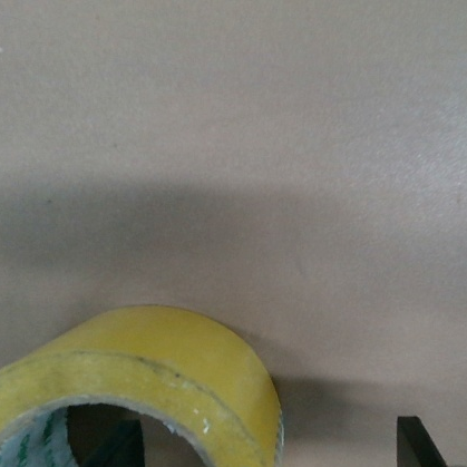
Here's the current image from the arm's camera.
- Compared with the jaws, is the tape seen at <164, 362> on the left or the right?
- Left, no doubt.
